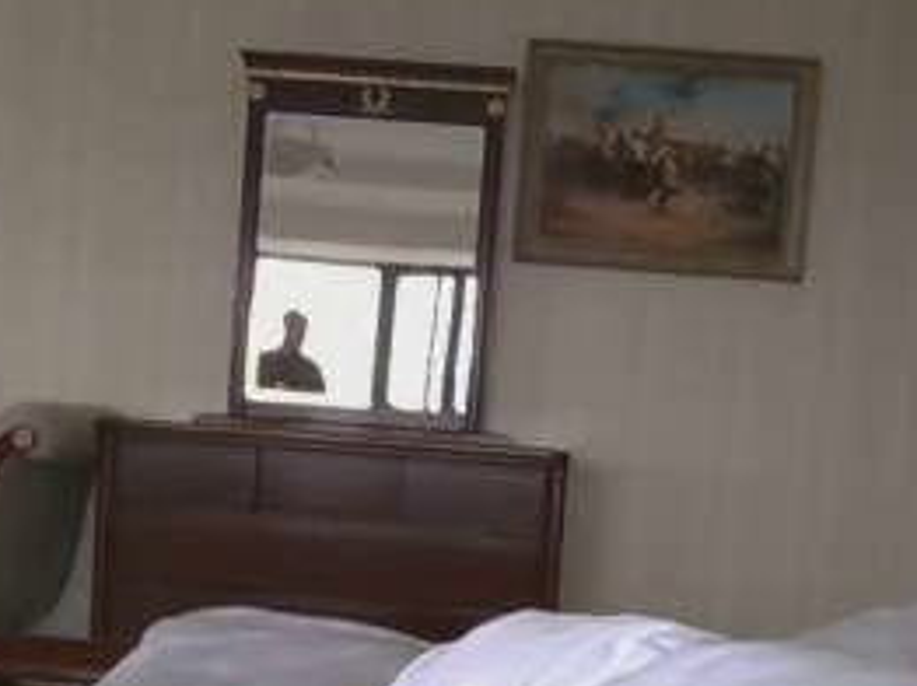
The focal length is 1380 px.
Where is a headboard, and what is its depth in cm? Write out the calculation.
Location: (425, 533)
Endpoints: (99, 532), (561, 532)
Apparent size = 561 - 99 = 462 px
Physical size ~ 112.5 cm
Depth = focal length * physical size / apparent size = 1380 * 112.5 / 462 = 336.0 cm
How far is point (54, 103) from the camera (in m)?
3.76
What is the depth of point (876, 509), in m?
3.83
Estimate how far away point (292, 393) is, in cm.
377.2
